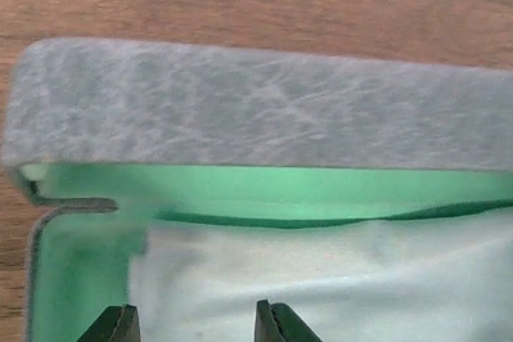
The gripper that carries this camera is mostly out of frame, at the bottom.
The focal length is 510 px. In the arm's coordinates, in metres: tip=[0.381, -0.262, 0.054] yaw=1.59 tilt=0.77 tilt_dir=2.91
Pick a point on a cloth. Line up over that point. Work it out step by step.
Cloth: at (451, 314)
Going straight down, the gripper lands at: (165, 328)
Gap right in the image ~ 0.085 m
Gap up in the image ~ 0.003 m
Image right, in the arm's axes = (cos(yaw), sin(yaw)) = (cos(1.59), sin(1.59)) = (-0.019, 1.000)
Image up, in the arm's axes = (-sin(yaw), cos(yaw)) = (-1.000, -0.019)
Move = gap right * image right + gap up * image up = 0.085 * (-0.019, 1.000) + 0.003 * (-1.000, -0.019) = (-0.005, 0.085) m
Goal = tip + move = (0.381, -0.262) + (-0.005, 0.085) = (0.376, -0.177) m
Length of the move = sqrt((-0.005)**2 + 0.085**2) = 0.085 m
Already lined up (within 0.02 m)? 0.085 >= 0.02, so no
